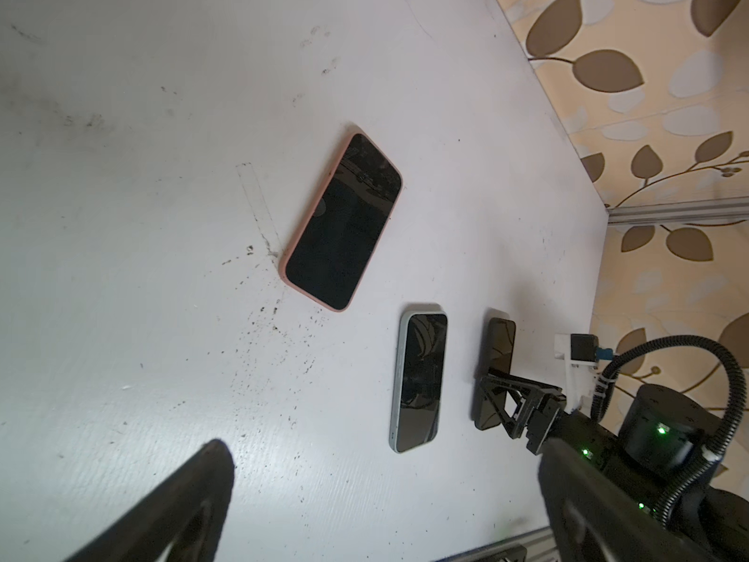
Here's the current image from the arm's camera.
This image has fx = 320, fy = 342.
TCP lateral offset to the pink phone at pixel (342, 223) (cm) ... left: 3.8
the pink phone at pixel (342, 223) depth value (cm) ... 28.8
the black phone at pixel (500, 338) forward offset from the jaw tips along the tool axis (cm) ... 32.1
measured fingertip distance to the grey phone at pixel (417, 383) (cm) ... 27.9
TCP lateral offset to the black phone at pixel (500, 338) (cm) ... right: 17.4
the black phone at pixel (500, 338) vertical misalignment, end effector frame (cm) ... down: 19.8
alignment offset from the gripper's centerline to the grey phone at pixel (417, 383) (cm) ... right: 3.8; down: 17.6
